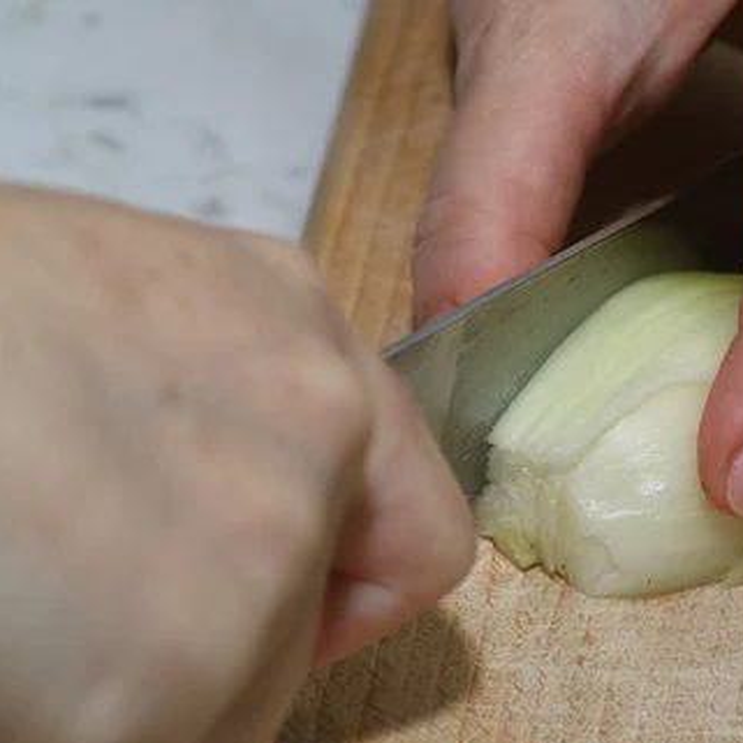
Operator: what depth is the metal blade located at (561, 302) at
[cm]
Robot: The metal blade located at (561, 302) sits about 34.3 cm away.
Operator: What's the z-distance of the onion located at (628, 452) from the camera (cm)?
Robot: Roughly 33.8 cm.
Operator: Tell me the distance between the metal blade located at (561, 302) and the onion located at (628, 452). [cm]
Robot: Around 2.7 cm.
